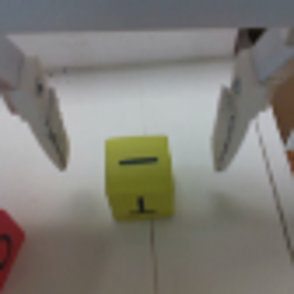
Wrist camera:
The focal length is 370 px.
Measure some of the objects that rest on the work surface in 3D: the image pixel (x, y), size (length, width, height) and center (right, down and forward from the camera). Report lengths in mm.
1. yellow cube: [138, 169], [35, 34, 36], [-4, 19, 207] mm

